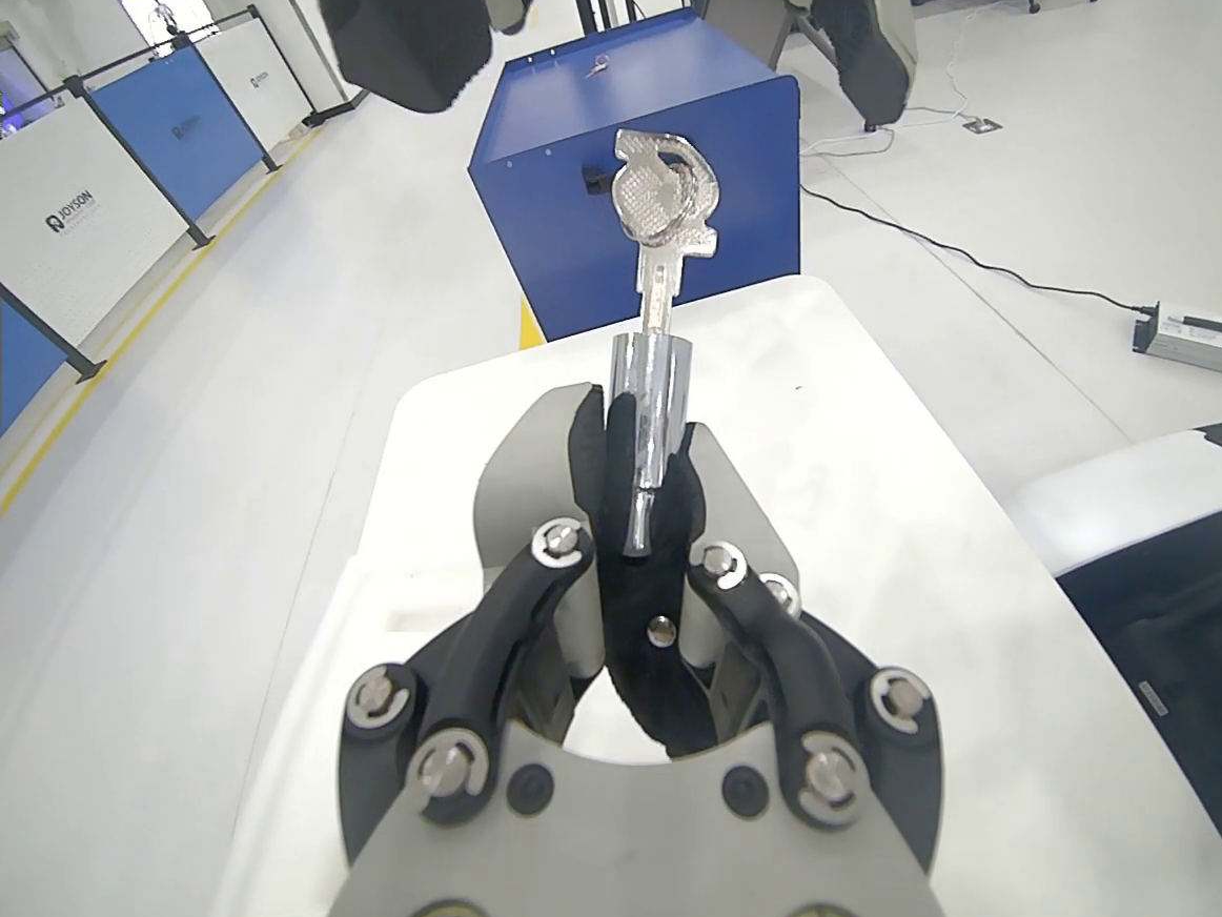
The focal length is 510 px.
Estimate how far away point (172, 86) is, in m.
3.35
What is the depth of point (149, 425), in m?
2.01
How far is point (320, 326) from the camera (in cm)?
219.5
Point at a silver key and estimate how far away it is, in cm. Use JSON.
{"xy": [660, 201], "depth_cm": 12.2}
